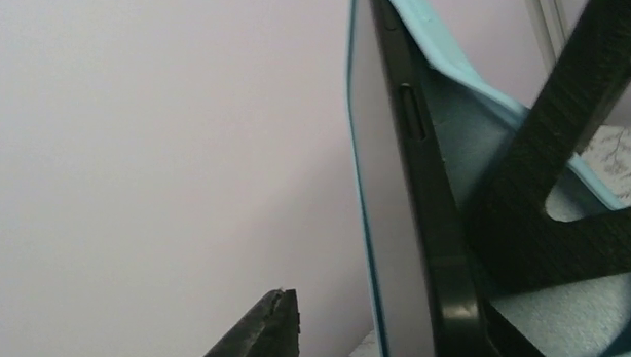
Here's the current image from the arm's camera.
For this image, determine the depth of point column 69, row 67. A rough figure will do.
roughly 0.30 m
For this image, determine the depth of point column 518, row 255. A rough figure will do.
roughly 0.08 m
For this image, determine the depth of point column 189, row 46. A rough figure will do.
roughly 0.34 m
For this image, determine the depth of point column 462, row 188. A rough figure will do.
roughly 0.09 m
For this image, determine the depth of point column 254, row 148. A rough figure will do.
roughly 0.38 m
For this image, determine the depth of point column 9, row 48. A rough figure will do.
roughly 0.29 m
